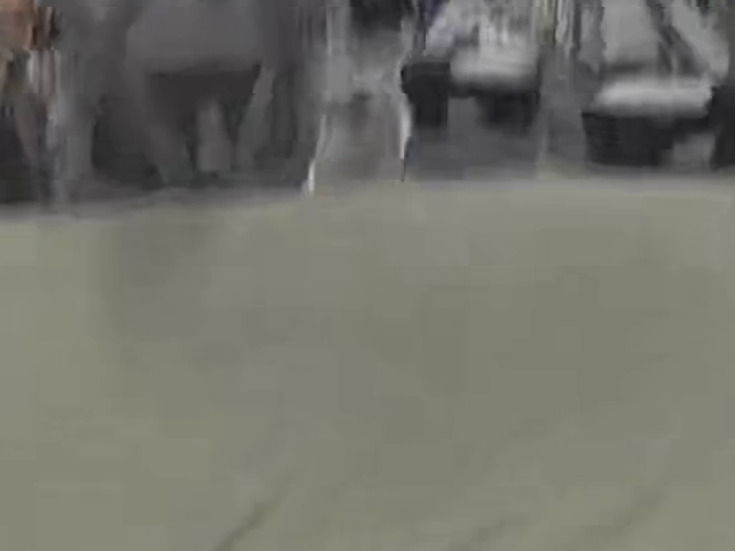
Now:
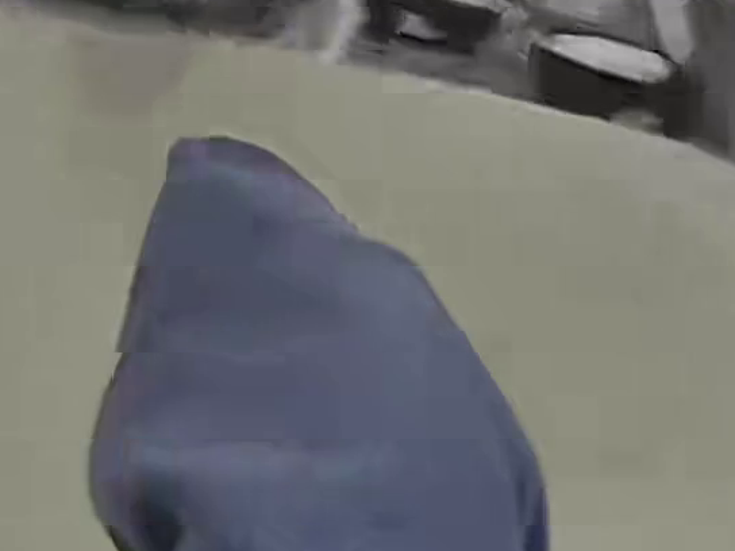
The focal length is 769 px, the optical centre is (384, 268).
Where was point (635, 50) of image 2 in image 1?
[676, 81]
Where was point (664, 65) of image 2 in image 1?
[704, 89]
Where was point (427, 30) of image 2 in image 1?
[478, 110]
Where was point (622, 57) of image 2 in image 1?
[663, 93]
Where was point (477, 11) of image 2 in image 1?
[511, 87]
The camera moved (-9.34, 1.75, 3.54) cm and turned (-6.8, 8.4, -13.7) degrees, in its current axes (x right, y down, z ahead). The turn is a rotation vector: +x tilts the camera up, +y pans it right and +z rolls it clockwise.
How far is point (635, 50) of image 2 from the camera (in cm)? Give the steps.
Same point in image 1: (676, 81)
Lens distortion: too large to triangulate
Depth ≈ 299.7 cm
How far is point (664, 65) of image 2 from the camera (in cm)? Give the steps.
Same point in image 1: (704, 89)
Lens distortion: too large to triangulate
Depth ≈ 293.6 cm
